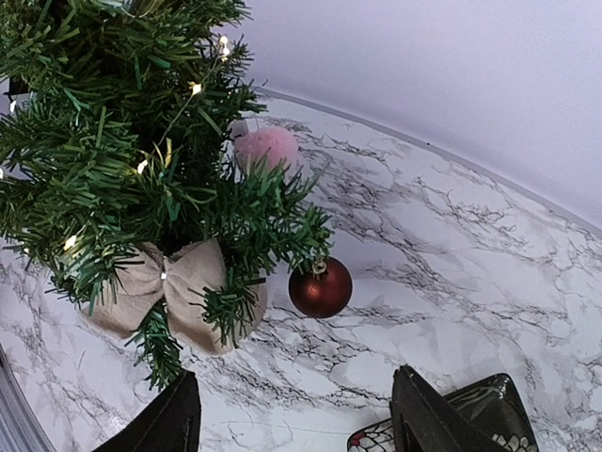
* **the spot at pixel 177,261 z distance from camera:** 19.8 cm.
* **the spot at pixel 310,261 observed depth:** 21.1 cm.
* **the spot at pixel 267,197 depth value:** 16.4 cm.
